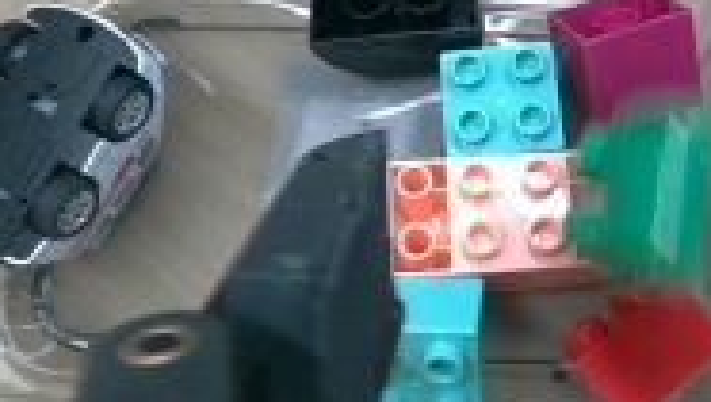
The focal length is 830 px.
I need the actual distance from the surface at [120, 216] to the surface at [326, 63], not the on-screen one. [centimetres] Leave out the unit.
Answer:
7.5
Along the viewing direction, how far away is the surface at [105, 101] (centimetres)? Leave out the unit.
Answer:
22.1
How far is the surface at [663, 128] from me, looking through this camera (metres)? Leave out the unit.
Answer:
0.176
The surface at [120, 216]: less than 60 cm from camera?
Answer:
Yes.
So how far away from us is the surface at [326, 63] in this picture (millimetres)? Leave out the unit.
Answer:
258
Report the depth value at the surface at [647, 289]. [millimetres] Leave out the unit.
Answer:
186
